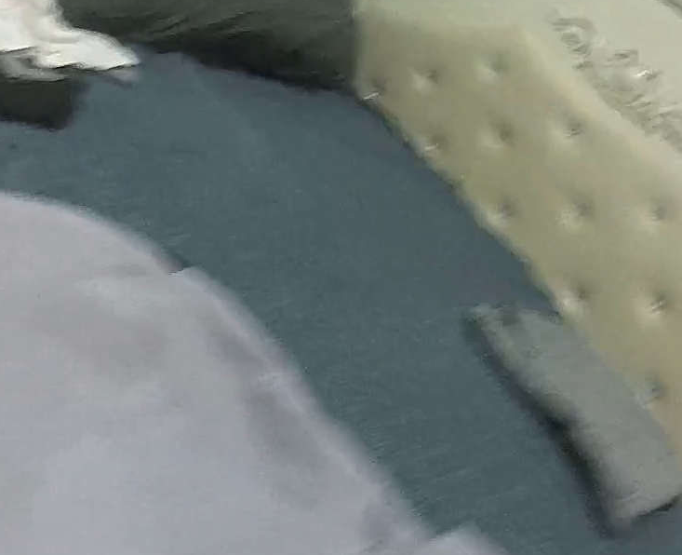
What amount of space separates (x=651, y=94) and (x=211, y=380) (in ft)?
2.836

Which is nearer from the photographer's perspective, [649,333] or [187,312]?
[187,312]

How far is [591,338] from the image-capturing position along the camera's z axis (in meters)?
0.862

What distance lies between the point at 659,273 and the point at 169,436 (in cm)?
79.6

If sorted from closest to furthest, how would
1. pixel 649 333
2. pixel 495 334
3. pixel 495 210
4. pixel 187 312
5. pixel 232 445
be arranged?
pixel 232 445 → pixel 187 312 → pixel 495 334 → pixel 649 333 → pixel 495 210

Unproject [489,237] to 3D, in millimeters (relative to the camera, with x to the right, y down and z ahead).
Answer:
(249, -75, 948)

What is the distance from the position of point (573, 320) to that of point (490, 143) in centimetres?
33.6

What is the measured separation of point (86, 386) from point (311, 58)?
85.0 cm

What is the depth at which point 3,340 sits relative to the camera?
23.5 centimetres

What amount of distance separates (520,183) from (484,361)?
0.447 metres

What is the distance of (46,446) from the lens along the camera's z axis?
0.704 ft

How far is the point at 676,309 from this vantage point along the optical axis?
2.541ft

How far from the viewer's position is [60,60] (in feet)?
1.979

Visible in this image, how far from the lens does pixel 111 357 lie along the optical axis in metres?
0.265

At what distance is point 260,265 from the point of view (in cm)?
50.0

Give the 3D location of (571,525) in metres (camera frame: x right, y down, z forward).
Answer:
(0.224, 0.213, 0.470)

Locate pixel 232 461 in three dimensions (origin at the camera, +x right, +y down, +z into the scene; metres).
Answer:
(-0.052, 0.089, 0.265)

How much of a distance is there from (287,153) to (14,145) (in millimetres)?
402

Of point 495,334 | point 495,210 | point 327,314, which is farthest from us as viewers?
point 495,210

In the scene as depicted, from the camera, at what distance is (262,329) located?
0.427 meters

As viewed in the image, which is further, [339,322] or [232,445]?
[339,322]

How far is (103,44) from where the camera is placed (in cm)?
67.8

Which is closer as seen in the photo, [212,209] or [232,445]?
[232,445]
